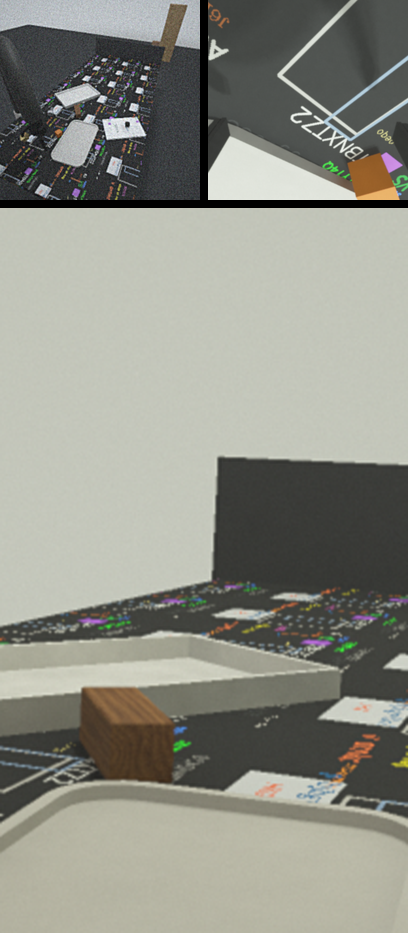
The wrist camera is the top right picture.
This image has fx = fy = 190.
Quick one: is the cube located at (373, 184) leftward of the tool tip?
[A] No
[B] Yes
[A]
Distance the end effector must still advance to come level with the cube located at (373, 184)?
1.4 cm
